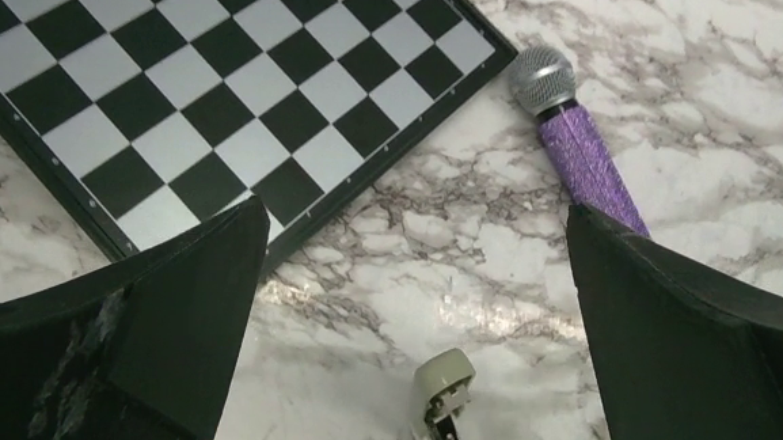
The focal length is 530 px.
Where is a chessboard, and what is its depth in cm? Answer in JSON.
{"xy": [224, 30], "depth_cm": 37.7}
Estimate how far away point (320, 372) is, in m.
0.343
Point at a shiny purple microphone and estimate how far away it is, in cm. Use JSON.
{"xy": [540, 78], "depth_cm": 40.4}
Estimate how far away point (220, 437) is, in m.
0.318
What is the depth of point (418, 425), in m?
0.347
